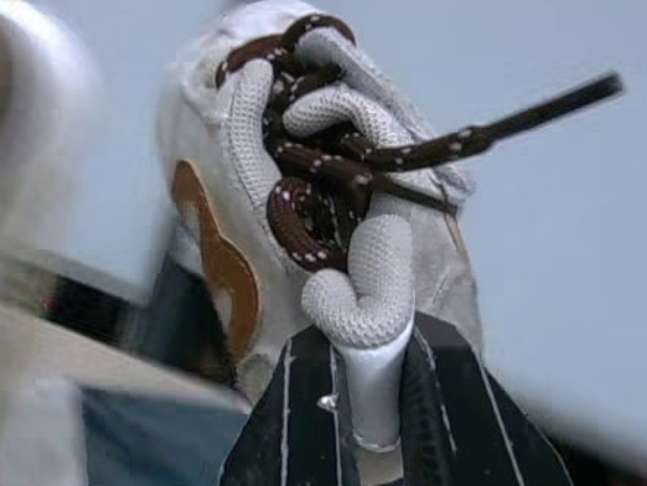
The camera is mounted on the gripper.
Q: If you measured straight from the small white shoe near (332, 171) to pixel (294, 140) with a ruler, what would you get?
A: About 1.3 cm.
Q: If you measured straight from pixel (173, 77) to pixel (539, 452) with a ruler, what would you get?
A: About 12.2 cm.
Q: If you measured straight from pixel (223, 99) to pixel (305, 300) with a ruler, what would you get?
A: About 5.5 cm.
